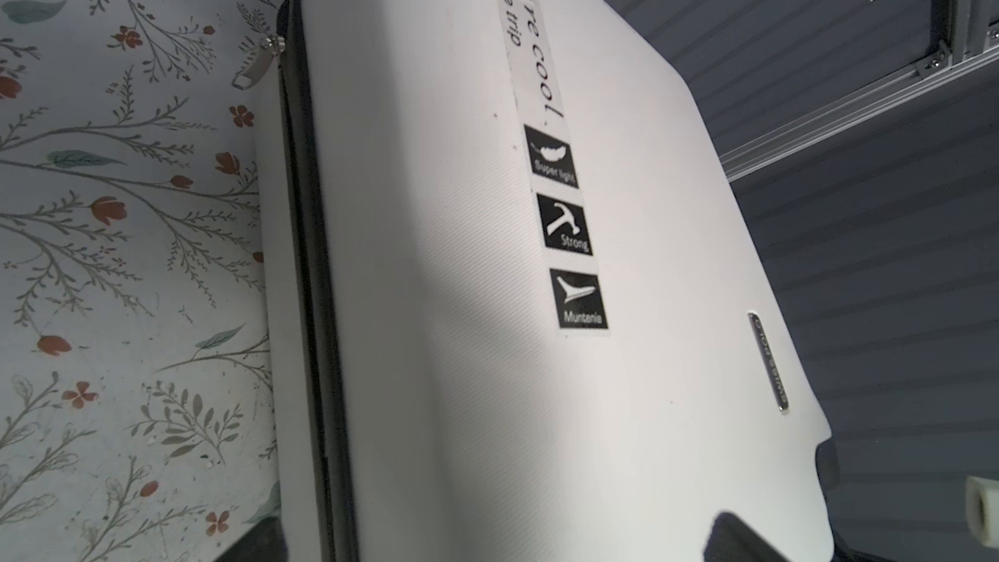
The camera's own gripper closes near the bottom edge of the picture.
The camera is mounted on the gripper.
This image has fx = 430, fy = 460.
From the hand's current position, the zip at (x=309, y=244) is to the left.
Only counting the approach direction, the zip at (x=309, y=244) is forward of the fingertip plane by 13 centimetres.
